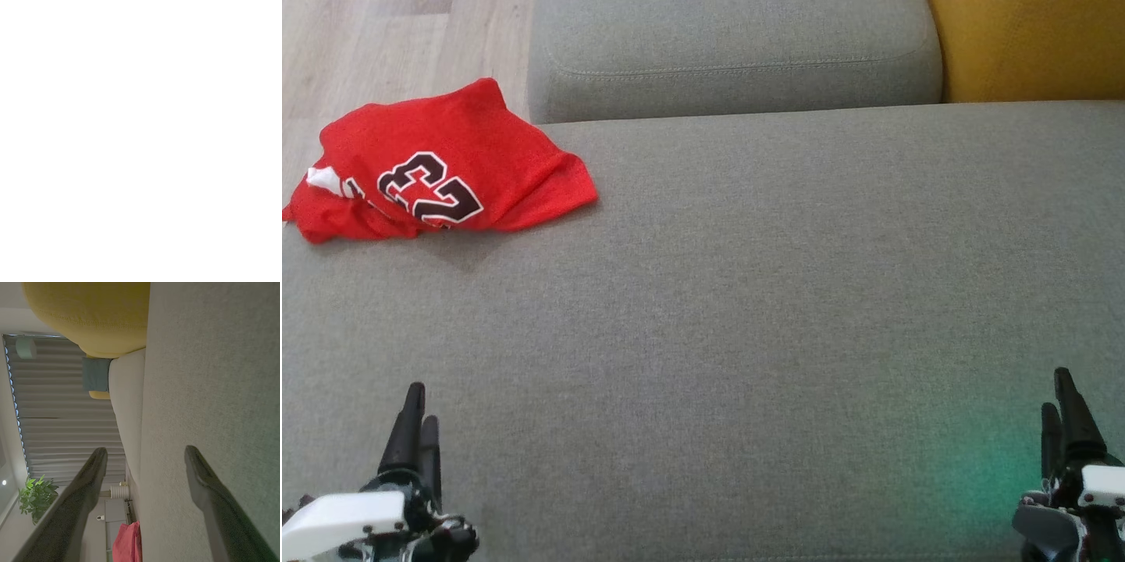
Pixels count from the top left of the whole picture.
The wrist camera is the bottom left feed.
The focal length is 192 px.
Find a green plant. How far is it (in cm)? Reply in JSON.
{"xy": [37, 497], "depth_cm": 330.7}
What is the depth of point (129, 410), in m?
0.758
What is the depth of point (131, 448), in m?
0.776
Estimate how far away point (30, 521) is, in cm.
325.6
